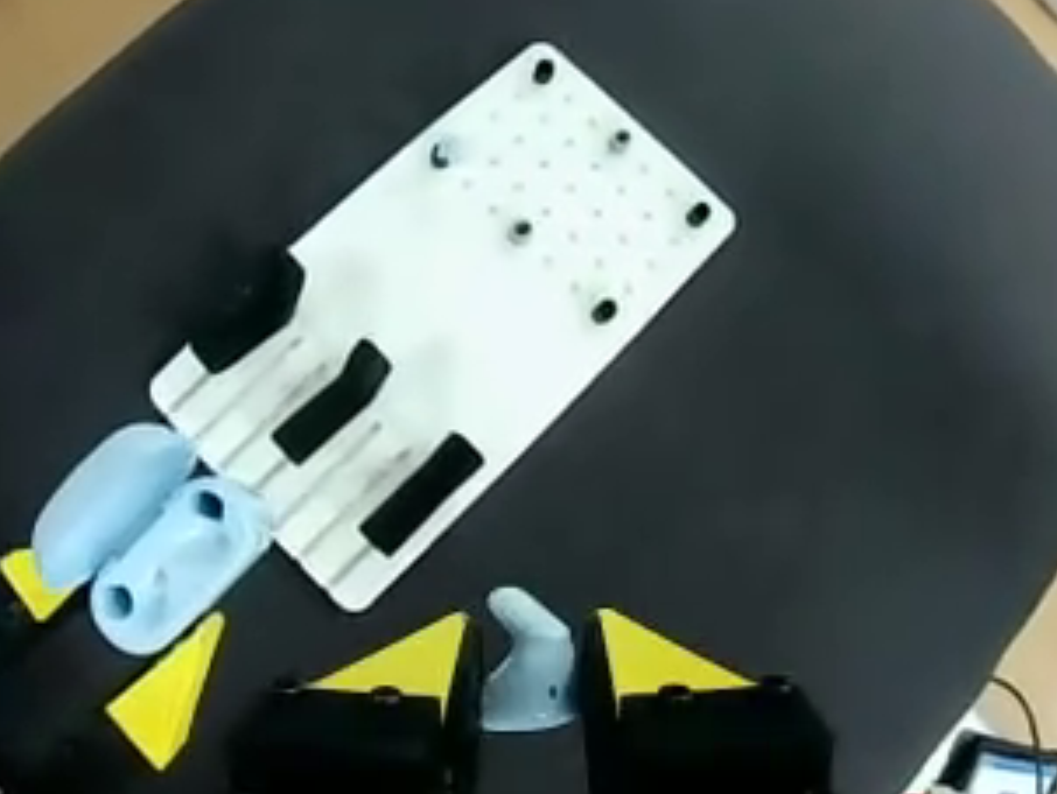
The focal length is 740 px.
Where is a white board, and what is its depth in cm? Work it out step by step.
Position in the image: (505, 257)
Edges: (339, 206), (551, 424)
Size in pixels = √((551 − 339)² + (424 − 206)²) = 304 px
Physical size ≈ 15.9 cm
Distance = focal length × physical size ÷ size in pixels = 740 × 15.9 ÷ 304 = 38.7 cm
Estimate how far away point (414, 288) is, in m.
0.373
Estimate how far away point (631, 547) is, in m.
0.374
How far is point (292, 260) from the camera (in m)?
0.329
